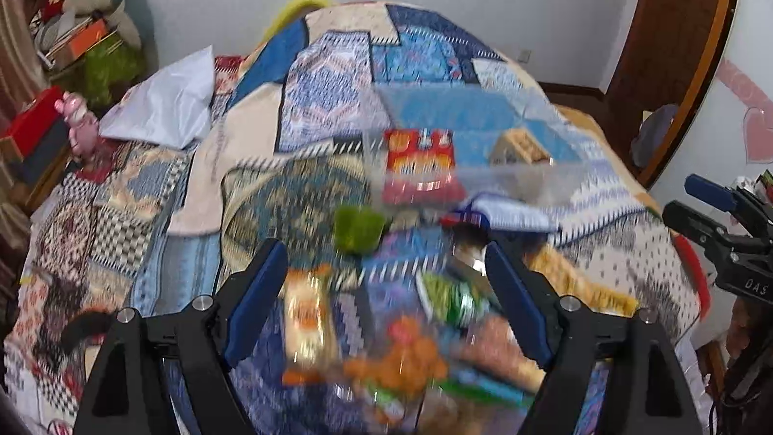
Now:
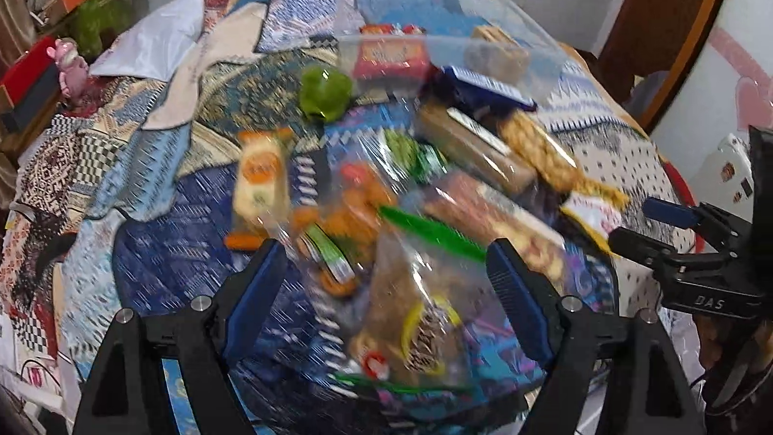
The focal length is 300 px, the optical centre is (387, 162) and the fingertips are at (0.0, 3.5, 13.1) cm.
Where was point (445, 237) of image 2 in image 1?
[483, 394]
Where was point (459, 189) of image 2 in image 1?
[492, 336]
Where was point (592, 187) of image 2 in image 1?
[606, 299]
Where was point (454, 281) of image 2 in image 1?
[486, 422]
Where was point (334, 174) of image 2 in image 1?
[376, 315]
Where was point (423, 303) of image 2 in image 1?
out of view
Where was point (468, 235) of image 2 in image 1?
[497, 376]
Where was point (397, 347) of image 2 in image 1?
out of view
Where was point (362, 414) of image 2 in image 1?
out of view
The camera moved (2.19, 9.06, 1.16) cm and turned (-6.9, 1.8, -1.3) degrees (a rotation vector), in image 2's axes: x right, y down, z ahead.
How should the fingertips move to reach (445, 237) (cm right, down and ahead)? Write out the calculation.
Match in image 1: (483, 394)
Lens distortion: too large to triangulate
Depth by eye: about 14.5 cm
Right of the camera = (x - centre x) * depth / focal length = (445 - 387) * 14.5 / 300 = 2.8 cm
Down from the camera = (y - centre y) * depth / focal length = (237 - 162) * 14.5 / 300 = 3.6 cm
Offset = (right, down, depth) - fingertips = (2.8, 3.6, 14.5) - (0.0, 3.5, 13.1) = (2.8, 0.1, 1.4) cm
Between the fingers? maybe
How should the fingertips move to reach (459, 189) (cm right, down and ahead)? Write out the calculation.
Match in image 1: (492, 336)
Lens distortion: too large to triangulate
Depth by eye: about 19.1 cm
Right of the camera = (x - centre x) * depth / focal length = (459 - 387) * 19.1 / 300 = 4.6 cm
Down from the camera = (y - centre y) * depth / focal length = (189 - 162) * 19.1 / 300 = 1.7 cm
Offset = (right, down, depth) - fingertips = (4.6, 1.7, 19.1) - (0.0, 3.5, 13.1) = (4.6, -1.8, 6.0) cm
Between the fingers? no
